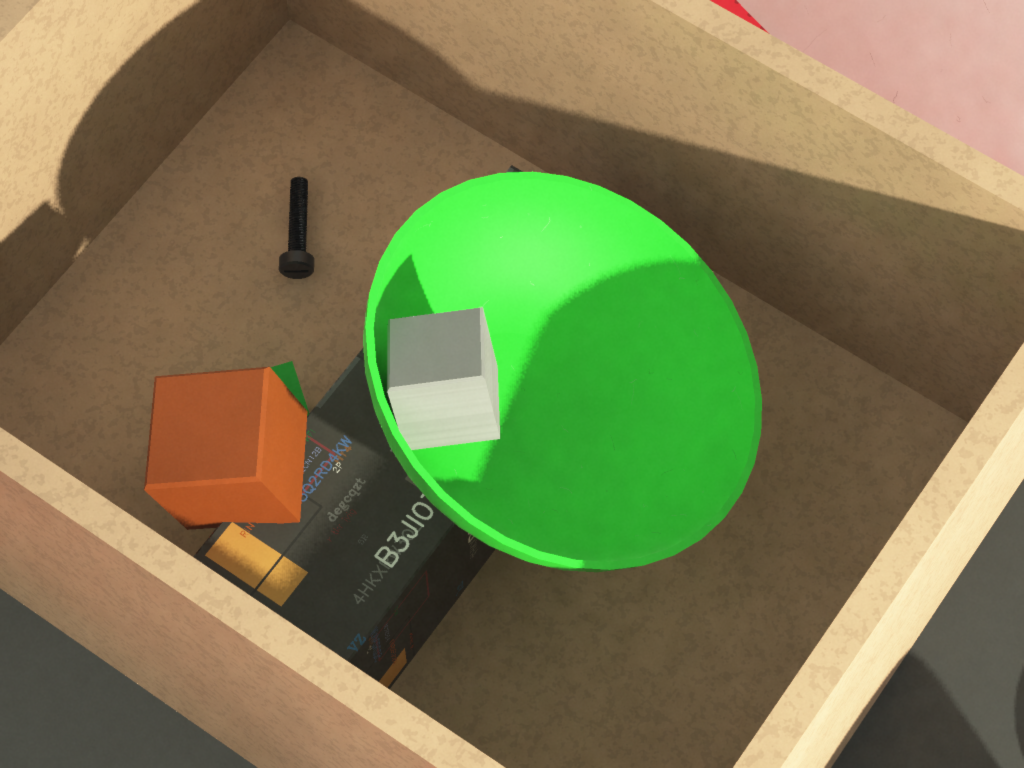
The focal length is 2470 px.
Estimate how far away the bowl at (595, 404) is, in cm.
90.5
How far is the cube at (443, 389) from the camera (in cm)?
87.9
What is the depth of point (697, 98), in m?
0.961
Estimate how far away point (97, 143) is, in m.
1.029
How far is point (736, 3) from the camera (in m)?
1.901
